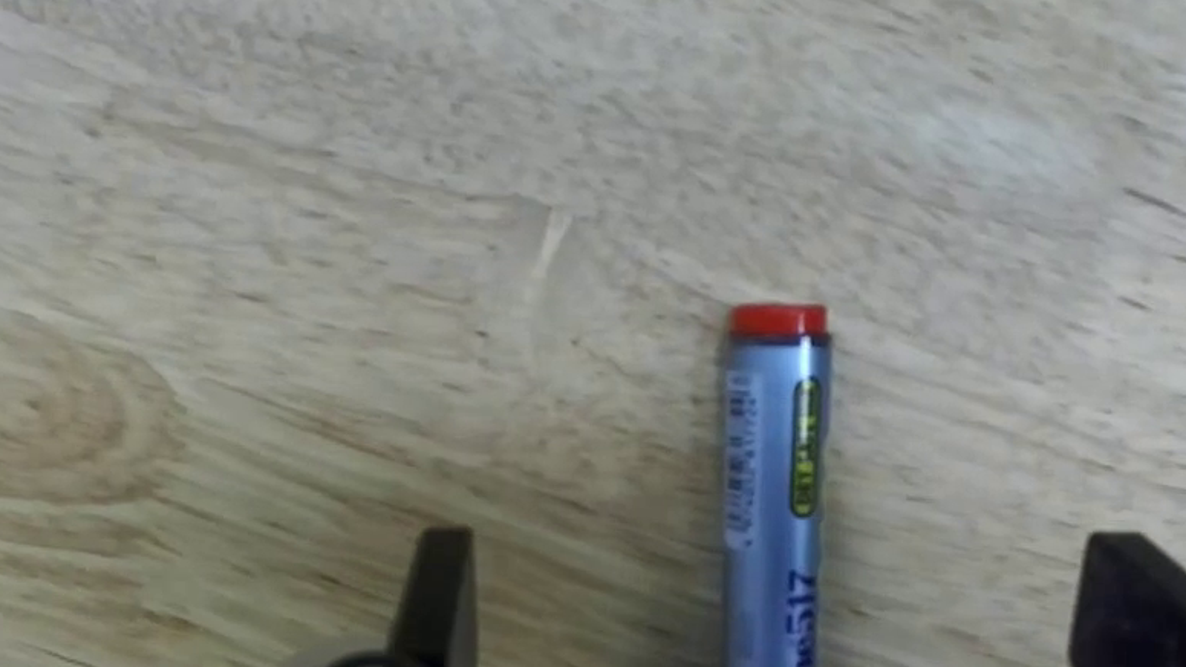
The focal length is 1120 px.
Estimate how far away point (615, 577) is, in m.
0.216
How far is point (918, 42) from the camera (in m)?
0.206
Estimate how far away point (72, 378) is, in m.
0.209
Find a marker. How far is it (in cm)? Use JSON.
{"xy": [776, 528], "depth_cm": 19.7}
